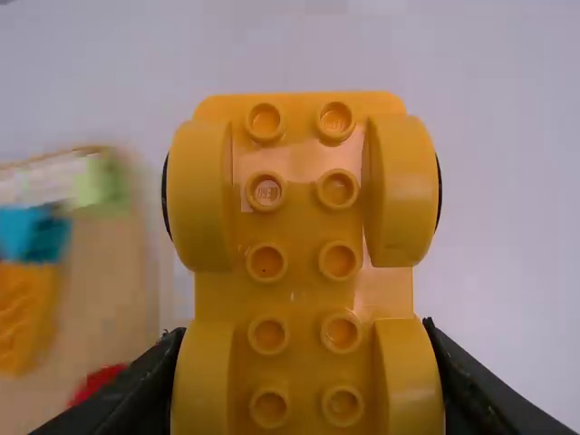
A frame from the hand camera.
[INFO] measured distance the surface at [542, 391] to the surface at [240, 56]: 28.0 cm
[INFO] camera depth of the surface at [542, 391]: 18.8 cm
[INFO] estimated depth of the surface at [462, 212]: 21.2 cm
